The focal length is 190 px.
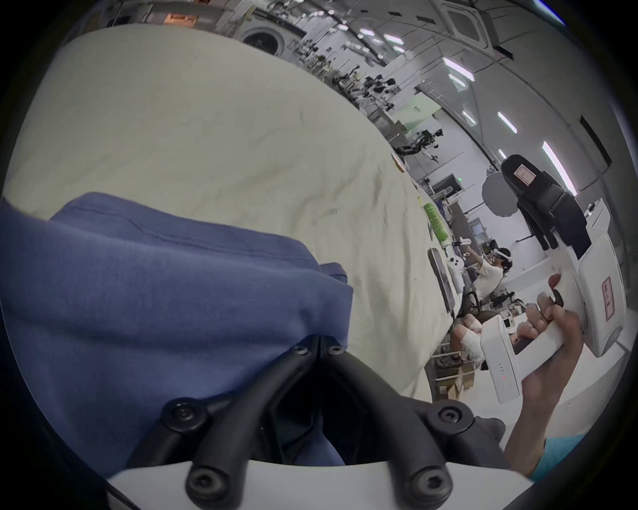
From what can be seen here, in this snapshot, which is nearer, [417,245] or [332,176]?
[332,176]

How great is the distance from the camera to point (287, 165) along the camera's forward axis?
0.179m

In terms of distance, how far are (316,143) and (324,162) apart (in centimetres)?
4.3

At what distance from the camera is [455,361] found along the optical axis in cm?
135.1

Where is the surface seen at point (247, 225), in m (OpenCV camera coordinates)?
(-0.050, -0.021, 0.124)

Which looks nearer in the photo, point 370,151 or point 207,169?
point 207,169

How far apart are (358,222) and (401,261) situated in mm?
101

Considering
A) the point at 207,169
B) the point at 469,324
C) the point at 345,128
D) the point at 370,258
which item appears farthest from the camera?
the point at 469,324

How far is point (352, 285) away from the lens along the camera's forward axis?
6.78 inches

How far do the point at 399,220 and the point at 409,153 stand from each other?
4419 mm

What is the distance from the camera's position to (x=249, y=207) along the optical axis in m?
0.130

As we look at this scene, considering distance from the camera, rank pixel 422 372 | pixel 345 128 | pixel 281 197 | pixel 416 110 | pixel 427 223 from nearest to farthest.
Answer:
pixel 281 197 → pixel 422 372 → pixel 345 128 → pixel 427 223 → pixel 416 110

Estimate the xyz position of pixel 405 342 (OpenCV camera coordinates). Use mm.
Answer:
(104, 105, 197)

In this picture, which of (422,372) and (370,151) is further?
(370,151)

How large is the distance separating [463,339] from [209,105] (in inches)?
73.62

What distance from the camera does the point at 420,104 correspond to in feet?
12.050

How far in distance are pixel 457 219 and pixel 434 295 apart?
337.6 centimetres

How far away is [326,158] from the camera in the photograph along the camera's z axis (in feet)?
0.814

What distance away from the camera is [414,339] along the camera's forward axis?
215 millimetres

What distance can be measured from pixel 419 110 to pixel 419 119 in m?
0.353

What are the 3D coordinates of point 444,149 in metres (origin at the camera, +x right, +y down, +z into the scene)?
(3.137, -2.663, 3.576)

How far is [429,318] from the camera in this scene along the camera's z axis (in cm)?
27.6

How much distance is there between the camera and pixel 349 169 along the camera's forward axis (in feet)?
0.935
